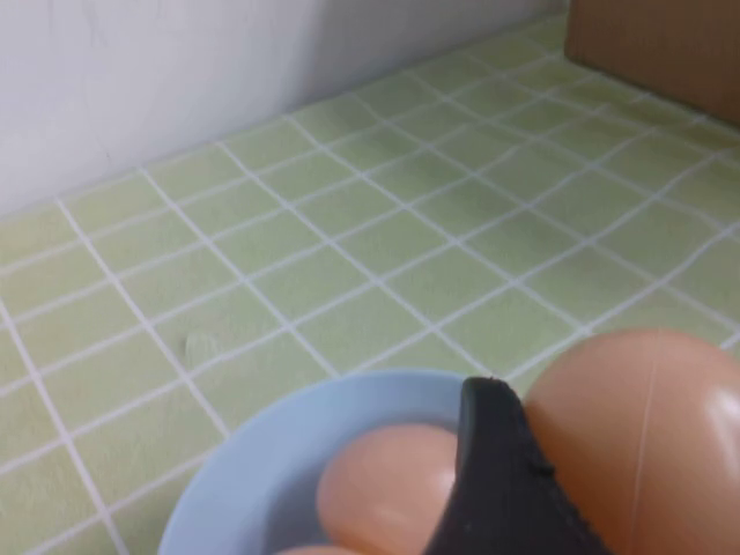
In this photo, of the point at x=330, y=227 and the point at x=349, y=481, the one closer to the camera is the point at x=349, y=481.
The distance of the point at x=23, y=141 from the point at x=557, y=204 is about 0.317 m.
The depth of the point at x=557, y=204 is 0.420 m.
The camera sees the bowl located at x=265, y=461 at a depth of 0.237 m.
